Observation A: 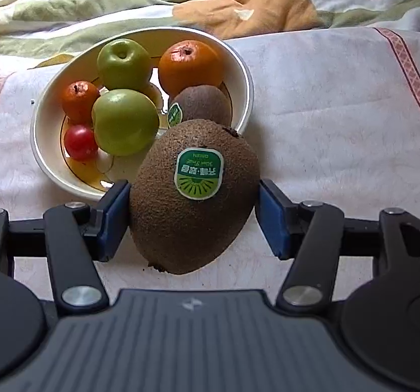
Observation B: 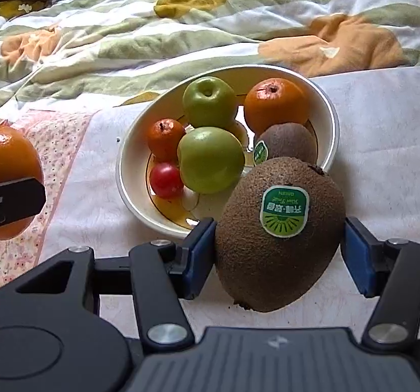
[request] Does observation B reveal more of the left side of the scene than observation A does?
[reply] Yes.
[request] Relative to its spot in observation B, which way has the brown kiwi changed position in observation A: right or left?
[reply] Left.
